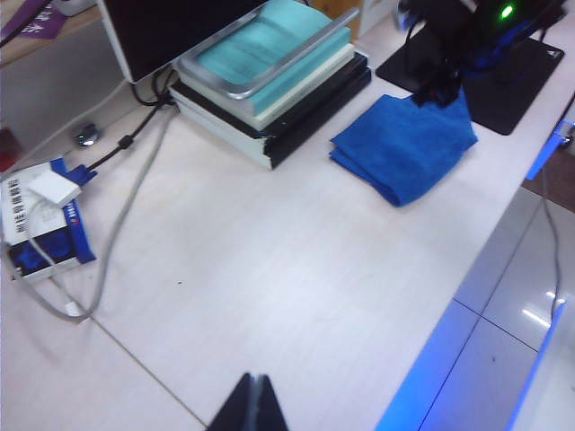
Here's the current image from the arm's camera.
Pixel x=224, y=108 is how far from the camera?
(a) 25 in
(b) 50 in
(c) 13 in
(a) 25 in
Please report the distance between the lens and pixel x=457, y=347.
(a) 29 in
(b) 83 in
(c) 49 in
(c) 49 in
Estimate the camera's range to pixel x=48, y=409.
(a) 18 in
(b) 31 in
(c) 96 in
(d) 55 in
(a) 18 in
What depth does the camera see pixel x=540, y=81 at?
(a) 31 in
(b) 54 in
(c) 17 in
(a) 31 in
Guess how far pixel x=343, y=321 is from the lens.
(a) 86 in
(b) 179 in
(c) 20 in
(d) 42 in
(c) 20 in
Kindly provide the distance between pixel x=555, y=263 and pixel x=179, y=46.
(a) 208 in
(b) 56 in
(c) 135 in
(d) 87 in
(b) 56 in
